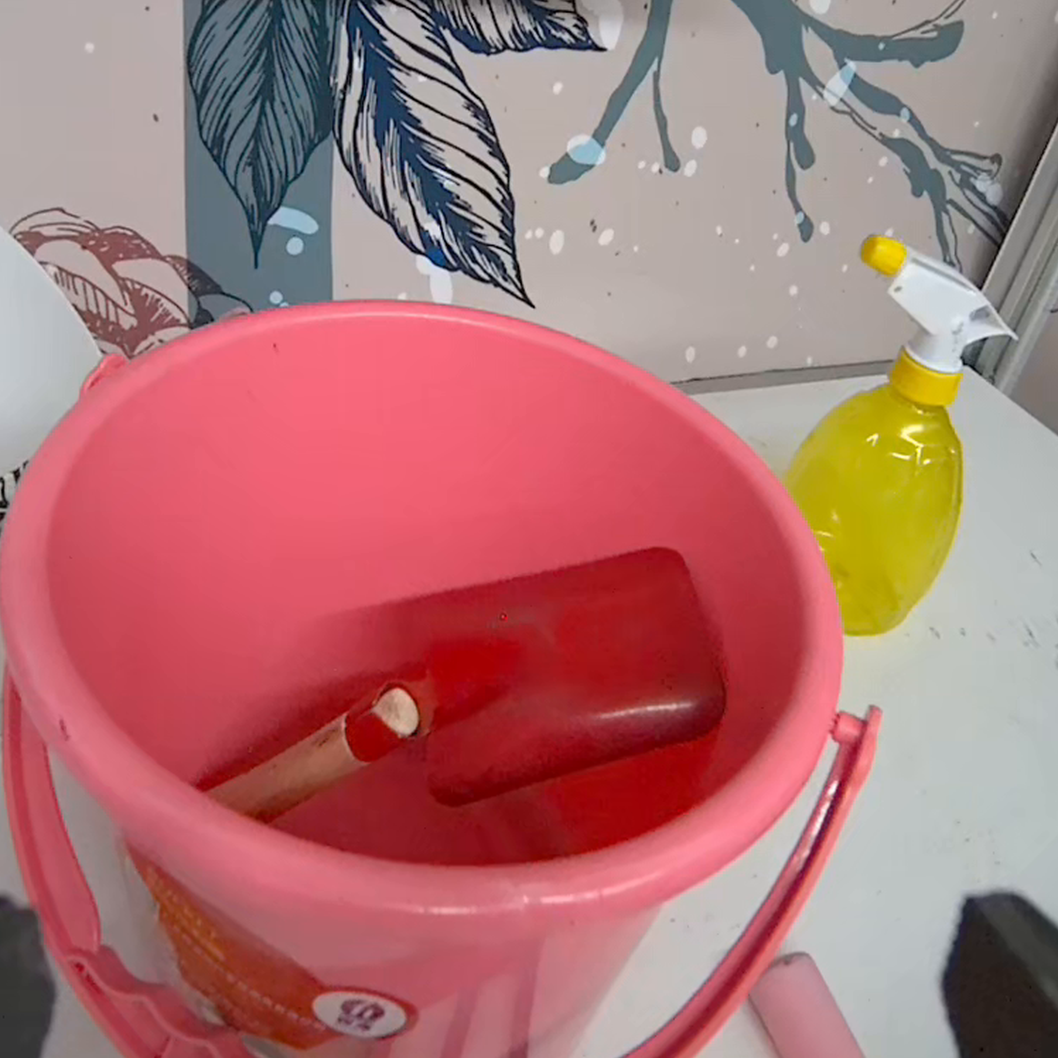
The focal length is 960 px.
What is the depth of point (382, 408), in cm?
33.8
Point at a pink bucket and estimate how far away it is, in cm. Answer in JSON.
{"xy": [190, 475], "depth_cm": 29.8}
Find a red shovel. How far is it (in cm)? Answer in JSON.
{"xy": [556, 683], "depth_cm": 28.6}
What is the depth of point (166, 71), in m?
0.499
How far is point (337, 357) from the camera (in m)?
0.326
